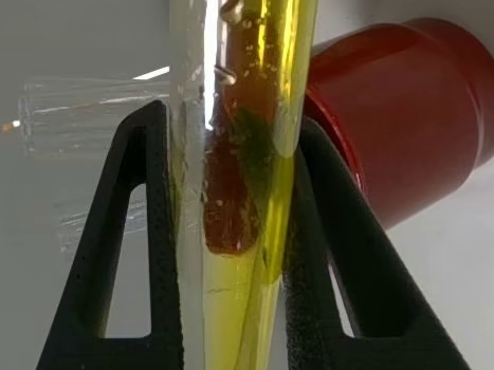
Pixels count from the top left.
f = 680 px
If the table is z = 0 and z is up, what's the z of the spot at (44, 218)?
around 13.9 cm
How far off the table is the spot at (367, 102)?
around 7.3 cm
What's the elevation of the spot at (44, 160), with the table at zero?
around 12.6 cm
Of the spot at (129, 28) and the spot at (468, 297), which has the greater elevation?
the spot at (129, 28)
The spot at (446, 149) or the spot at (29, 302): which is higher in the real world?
the spot at (29, 302)
